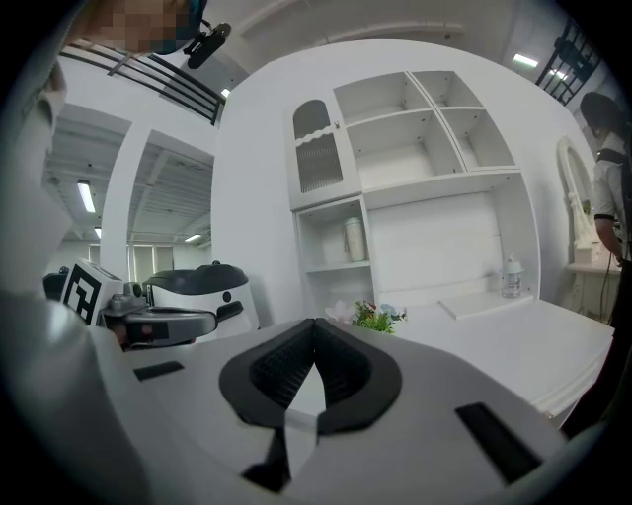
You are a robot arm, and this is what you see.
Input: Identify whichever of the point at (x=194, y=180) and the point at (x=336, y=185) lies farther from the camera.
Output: the point at (x=194, y=180)
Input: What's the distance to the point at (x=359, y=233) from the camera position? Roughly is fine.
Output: 613 mm
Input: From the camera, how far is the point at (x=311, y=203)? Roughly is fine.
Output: 567 mm
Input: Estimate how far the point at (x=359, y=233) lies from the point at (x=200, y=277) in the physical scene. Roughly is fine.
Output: 732 mm
